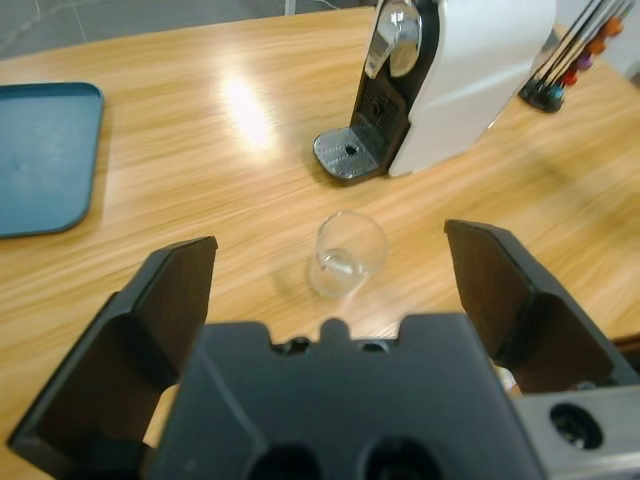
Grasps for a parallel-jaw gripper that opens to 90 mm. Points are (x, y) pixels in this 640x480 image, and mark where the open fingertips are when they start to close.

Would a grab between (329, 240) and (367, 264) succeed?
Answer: No

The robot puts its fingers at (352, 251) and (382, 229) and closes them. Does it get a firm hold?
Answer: Yes

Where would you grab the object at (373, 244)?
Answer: [[311, 232], [385, 272]]

